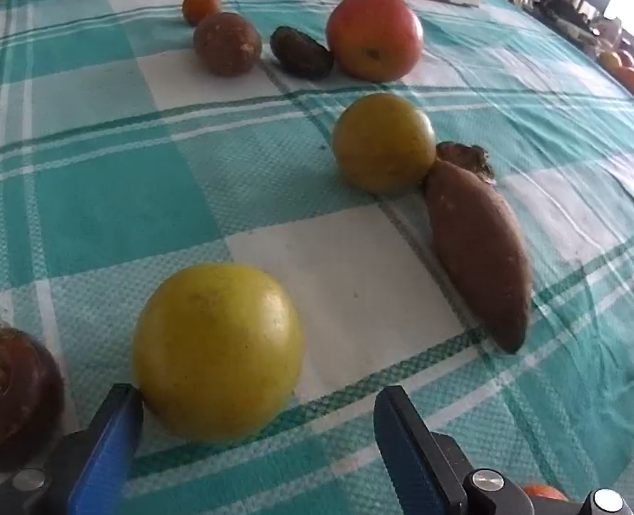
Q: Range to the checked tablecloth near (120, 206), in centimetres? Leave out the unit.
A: 17.8
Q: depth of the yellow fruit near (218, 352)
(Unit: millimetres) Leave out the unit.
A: 104
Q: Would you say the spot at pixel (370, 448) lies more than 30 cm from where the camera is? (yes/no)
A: No
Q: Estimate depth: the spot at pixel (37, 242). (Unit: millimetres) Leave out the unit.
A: 156
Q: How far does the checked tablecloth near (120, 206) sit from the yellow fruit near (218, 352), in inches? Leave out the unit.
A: 4.2
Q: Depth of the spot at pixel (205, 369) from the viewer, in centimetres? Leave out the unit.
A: 10.3
